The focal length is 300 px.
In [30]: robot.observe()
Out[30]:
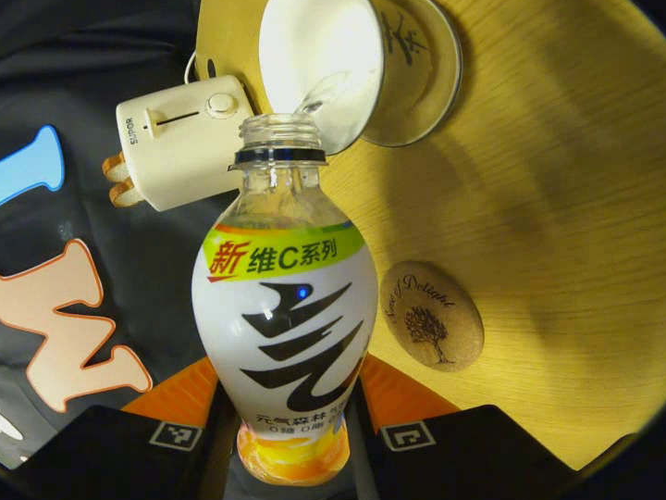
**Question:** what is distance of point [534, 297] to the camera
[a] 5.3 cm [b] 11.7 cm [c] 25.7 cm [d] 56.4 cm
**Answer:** b

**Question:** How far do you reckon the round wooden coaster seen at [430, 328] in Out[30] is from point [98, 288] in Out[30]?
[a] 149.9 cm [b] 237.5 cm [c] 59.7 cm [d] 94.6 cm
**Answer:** c

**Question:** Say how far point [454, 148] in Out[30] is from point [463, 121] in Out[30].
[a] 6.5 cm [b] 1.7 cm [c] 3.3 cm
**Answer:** b

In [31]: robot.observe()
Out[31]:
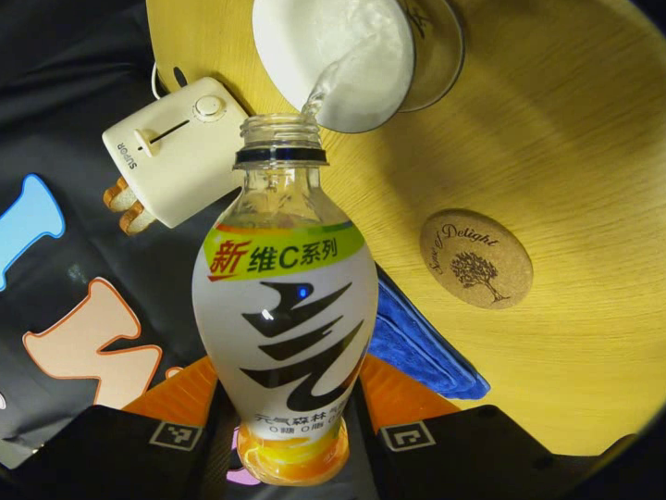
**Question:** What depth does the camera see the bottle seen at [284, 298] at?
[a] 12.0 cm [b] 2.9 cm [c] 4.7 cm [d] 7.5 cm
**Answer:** d

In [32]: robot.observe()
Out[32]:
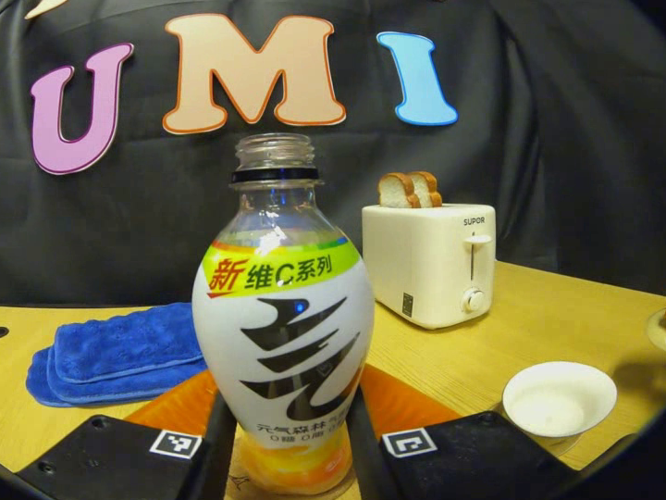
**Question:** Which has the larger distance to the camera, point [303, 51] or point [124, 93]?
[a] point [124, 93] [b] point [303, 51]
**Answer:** b

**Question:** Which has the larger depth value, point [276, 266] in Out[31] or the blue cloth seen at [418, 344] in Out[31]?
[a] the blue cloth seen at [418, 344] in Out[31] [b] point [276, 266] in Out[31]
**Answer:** a

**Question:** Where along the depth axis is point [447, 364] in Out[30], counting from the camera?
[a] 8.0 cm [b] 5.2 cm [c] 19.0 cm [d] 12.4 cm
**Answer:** c

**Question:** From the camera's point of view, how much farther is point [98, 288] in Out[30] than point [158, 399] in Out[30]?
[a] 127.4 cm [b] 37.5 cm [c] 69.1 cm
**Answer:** b

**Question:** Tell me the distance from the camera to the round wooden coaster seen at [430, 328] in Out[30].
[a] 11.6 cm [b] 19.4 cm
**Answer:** b

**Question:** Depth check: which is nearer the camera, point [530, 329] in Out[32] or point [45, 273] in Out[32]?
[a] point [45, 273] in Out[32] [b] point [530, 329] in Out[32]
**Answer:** b

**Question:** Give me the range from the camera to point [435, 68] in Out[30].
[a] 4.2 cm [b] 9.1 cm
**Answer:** b

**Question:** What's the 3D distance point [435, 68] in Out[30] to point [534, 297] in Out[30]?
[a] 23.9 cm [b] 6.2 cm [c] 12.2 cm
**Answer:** c

